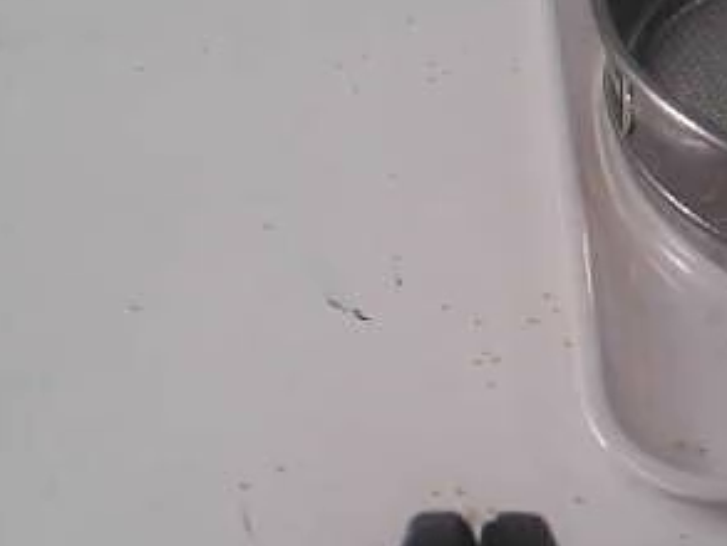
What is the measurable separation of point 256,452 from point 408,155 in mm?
119

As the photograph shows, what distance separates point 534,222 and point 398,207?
0.04 meters

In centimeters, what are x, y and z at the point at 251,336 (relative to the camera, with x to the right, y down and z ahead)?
(-2.9, 1.7, 32.4)

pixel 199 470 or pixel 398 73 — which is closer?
pixel 199 470

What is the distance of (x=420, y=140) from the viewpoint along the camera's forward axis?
0.38 meters

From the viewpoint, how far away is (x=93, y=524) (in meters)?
0.28

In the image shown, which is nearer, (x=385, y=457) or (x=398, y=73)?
(x=385, y=457)

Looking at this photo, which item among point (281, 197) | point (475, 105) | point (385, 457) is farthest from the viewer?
point (475, 105)

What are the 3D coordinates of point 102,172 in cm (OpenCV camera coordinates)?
(-7.9, -3.1, 38.1)

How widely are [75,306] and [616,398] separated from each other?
14.7 centimetres

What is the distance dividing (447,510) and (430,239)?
0.09 m

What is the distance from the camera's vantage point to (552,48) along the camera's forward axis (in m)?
0.40

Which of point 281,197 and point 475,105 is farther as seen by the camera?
point 475,105

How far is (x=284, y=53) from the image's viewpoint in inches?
16.54

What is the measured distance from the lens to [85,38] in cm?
43.7

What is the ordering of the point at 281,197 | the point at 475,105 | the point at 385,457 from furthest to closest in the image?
the point at 475,105 > the point at 281,197 > the point at 385,457

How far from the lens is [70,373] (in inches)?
12.61

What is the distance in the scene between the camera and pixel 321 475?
0.945 ft

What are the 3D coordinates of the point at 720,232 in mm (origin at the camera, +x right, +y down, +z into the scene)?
(93, -11, 311)

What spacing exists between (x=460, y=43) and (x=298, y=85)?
0.06 metres

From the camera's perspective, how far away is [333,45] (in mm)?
421

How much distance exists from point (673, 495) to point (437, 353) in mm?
71

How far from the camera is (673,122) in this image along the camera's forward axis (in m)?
0.30
